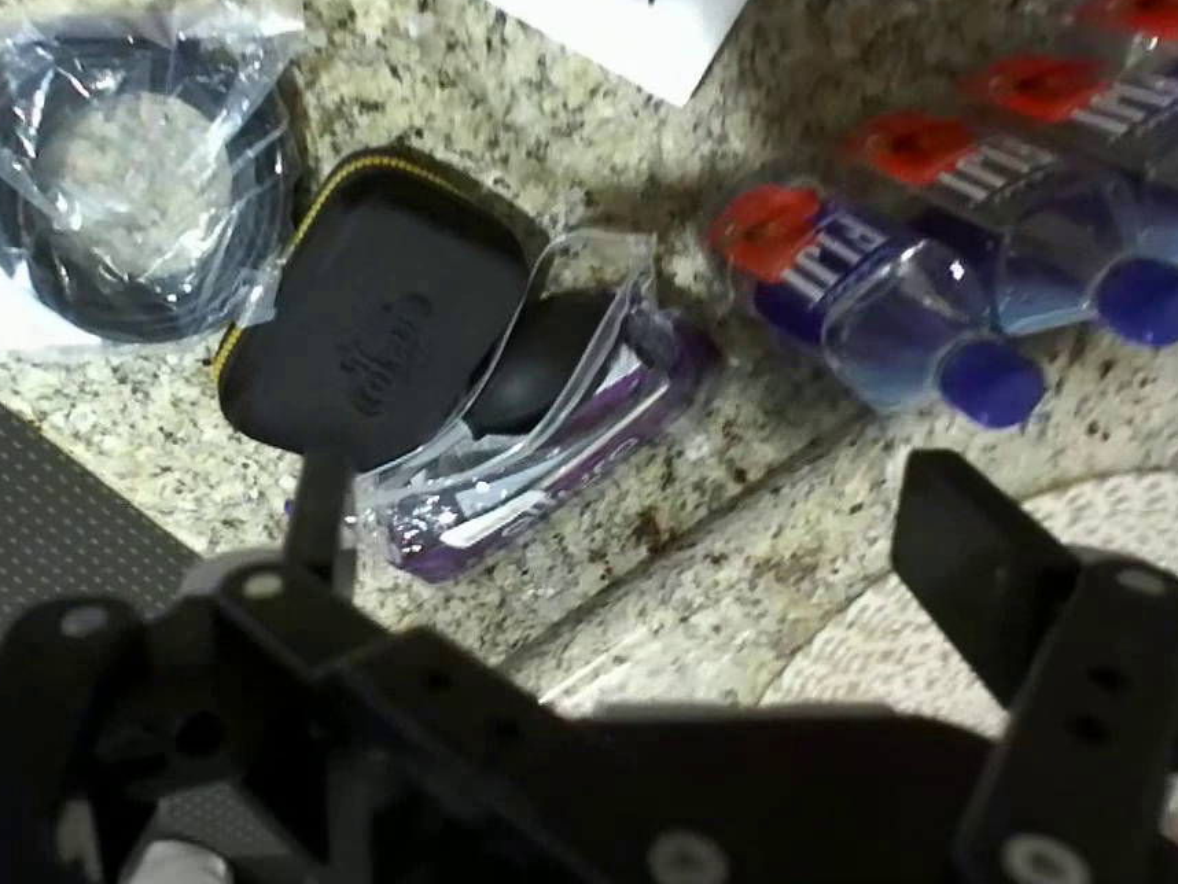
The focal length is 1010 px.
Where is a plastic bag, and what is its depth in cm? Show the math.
Pixel: (100, 120)
Edges: (76, 16), (100, 346)
Span in pixels = sqrt((100 - 76)**2 + (346 - 16)**2) = 331 px
Physical span ~ 13.2 cm
Distance from the camera = focal length * physical span / span in pixels = 1010 * 13.2 / 331 = 40.3 cm
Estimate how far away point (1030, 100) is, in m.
0.446
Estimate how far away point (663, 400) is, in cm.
47.0
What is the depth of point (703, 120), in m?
0.479
